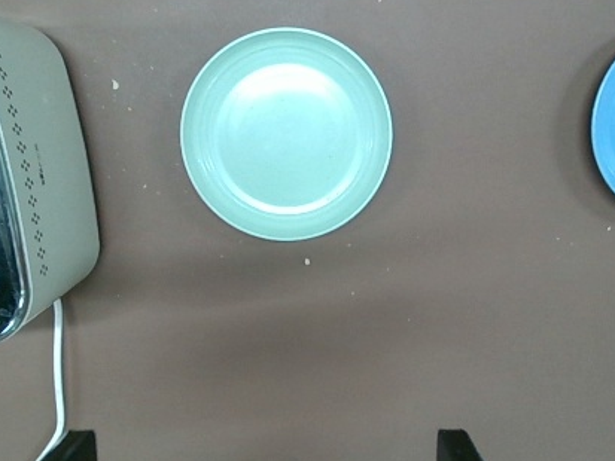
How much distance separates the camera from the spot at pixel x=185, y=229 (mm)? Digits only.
576
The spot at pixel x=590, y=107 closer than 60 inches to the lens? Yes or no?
Yes
